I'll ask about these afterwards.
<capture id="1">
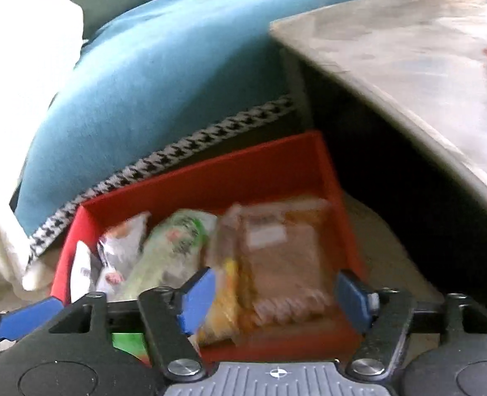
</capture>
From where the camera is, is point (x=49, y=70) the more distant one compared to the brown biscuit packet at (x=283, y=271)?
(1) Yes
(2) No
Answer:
(1)
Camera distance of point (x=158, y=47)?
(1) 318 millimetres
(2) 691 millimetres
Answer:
(1)
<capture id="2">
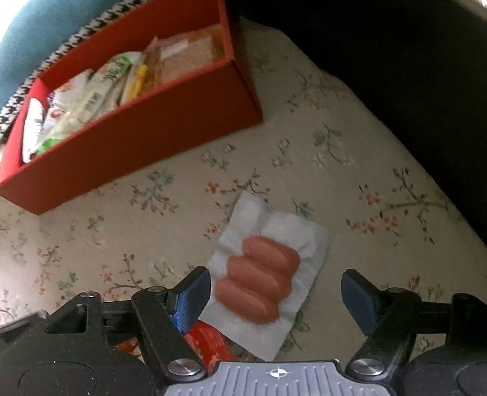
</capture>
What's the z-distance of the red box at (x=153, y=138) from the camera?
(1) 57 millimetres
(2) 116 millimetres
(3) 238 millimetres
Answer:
(3)
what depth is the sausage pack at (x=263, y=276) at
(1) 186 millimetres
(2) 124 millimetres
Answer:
(1)
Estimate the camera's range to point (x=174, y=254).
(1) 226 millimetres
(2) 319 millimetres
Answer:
(1)
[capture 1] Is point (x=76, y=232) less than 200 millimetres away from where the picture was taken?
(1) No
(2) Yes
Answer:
(1)
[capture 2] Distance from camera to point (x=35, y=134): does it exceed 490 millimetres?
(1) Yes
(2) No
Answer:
(2)
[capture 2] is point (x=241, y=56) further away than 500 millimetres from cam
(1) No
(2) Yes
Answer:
(1)
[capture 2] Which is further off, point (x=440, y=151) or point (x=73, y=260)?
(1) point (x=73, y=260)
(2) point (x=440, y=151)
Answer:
(1)
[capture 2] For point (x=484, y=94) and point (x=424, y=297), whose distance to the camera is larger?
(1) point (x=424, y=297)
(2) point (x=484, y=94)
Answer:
(1)
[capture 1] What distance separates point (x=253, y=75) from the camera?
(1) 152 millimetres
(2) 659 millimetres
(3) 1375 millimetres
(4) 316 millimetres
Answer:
(4)
